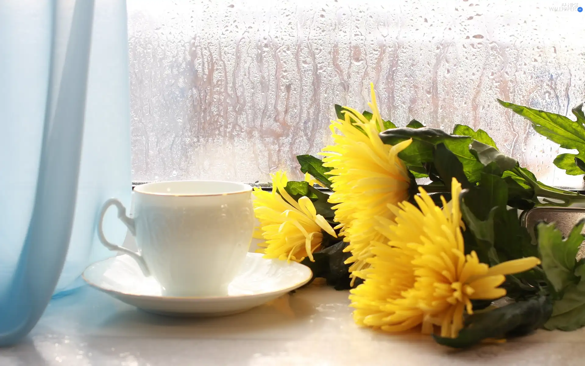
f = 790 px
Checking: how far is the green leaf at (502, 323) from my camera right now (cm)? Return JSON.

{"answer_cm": 45.1}

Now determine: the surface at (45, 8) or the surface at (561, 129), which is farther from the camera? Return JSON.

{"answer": "surface at (561, 129)"}

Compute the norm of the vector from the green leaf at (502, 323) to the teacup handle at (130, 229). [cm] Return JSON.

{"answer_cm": 24.5}

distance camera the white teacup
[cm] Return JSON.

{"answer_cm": 50.3}

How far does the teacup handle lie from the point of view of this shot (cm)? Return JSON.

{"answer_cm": 53.0}

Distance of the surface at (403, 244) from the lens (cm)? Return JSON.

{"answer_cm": 46.5}

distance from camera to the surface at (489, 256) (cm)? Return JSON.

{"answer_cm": 47.5}

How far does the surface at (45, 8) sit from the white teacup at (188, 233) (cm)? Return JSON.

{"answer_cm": 16.6}

